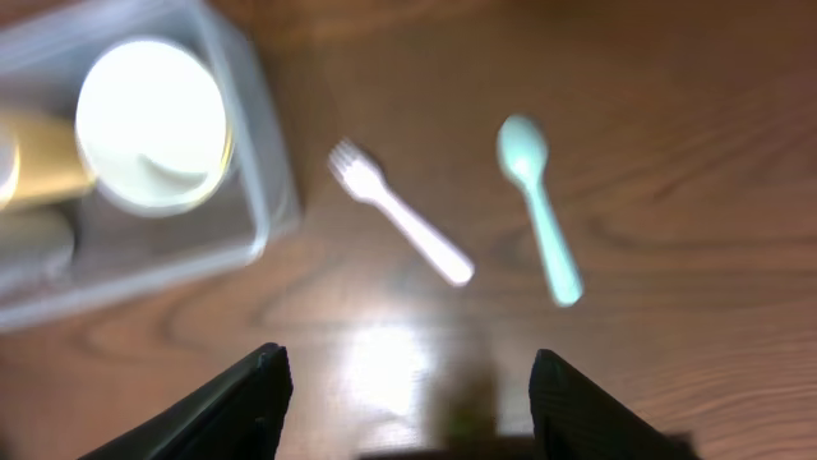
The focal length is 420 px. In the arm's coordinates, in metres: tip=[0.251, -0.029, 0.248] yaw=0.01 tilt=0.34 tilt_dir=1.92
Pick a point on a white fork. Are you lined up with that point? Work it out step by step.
White fork: at (355, 171)
Going straight down, the gripper lands at: (441, 236)
Error right in the image ≈ -0.073 m
Error up in the image ≈ 0.055 m
Image right, in the arm's axes = (cos(yaw), sin(yaw)) = (cos(0.01), sin(0.01)) = (1.000, 0.010)
Image up, in the arm's axes = (-sin(yaw), cos(yaw)) = (-0.010, 1.000)
Move = error right · image right + error up · image up = -0.073 · (1.000, 0.010) + 0.055 · (-0.010, 1.000) = (-0.074, 0.054) m
New position = tip + move = (0.251, -0.029) + (-0.074, 0.054) = (0.177, 0.025) m
Length of the move = √((-0.074)² + 0.054²) = 0.092 m
Lined up (within 0.02 m)? 0.092 ≥ 0.02, so no
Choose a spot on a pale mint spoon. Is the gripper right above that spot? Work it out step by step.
Pale mint spoon: at (520, 142)
Going straight down, the gripper lands at: (441, 236)
Error right in the image ≈ 0.061 m
Error up in the image ≈ 0.078 m
Image right, in the arm's axes = (cos(yaw), sin(yaw)) = (cos(0.01), sin(0.01)) = (1.000, 0.010)
Image up, in the arm's axes = (-sin(yaw), cos(yaw)) = (-0.010, 1.000)
Move = error right · image right + error up · image up = 0.061 · (1.000, 0.010) + 0.078 · (-0.010, 1.000) = (0.060, 0.079) m
New position = tip + move = (0.251, -0.029) + (0.060, 0.079) = (0.311, 0.050) m
Length of the move = √(0.060² + 0.079²) = 0.099 m
Lined up (within 0.02 m)? 0.099 ≥ 0.02, so no
